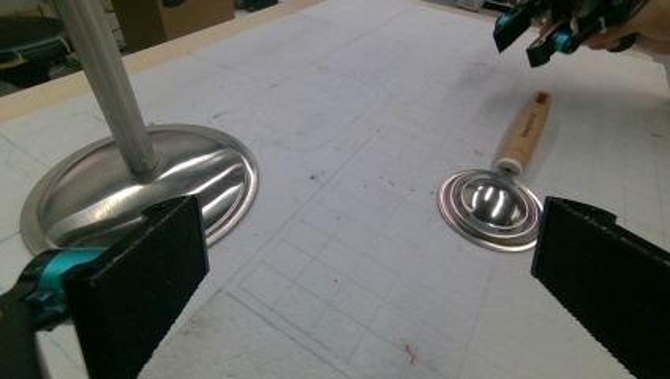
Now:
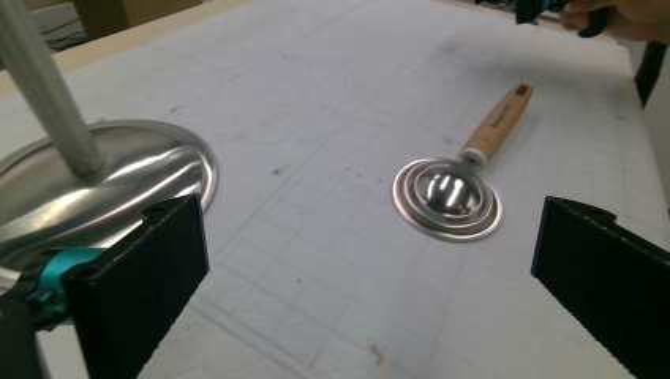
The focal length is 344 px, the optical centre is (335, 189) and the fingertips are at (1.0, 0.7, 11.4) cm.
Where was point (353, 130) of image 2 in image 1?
[386, 140]
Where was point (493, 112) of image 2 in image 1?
[519, 122]
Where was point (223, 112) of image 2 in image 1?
[262, 119]
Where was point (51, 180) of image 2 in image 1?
[111, 177]
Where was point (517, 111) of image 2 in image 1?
[541, 120]
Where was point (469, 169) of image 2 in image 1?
[509, 180]
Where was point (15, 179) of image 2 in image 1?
[81, 174]
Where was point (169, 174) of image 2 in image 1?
[214, 175]
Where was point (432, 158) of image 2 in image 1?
[470, 170]
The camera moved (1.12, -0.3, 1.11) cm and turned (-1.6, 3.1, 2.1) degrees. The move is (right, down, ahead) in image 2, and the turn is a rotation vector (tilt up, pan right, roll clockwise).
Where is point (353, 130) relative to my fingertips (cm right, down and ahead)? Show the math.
In image 1: (386, 140)
Lens distortion: small, but the point shifts too little to triangulate reliably
Depth: about 29.1 cm
Right of the camera = (x - centre x) * depth / focal length = (353 - 335) * 29.1 / 344 = 1.5 cm
Down from the camera = (y - centre y) * depth / focal length = (130 - 189) * 29.1 / 344 = -5.0 cm
Offset = (right, down, depth) - fingertips = (1.5, -5.0, 29.1) - (1.0, 0.7, 11.4) = (0.5, -5.7, 17.7) cm
Would the fingertips close on that exact spot? no
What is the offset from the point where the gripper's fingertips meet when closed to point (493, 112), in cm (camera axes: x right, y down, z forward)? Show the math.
In image 1: (519, 122)
Lens distortion: small
With the camera's turn undone = (519, 122) rotated by (1.6, -3.1, -2.1) degrees = (494, 108)
Parallax in y = 108 - 112 = -4 px, too small to triangulate
Depth: about 29.1 cm
Right of the camera = (x - centre x) * depth / focal length = (493 - 335) * 29.1 / 344 = 13.4 cm
Down from the camera = (y - centre y) * depth / focal length = (112 - 189) * 29.1 / 344 = -6.5 cm
Offset = (right, down, depth) - fingertips = (13.4, -6.5, 29.1) - (1.0, 0.7, 11.4) = (12.4, -7.2, 17.7) cm
Would the fingertips close on that exact spot? no
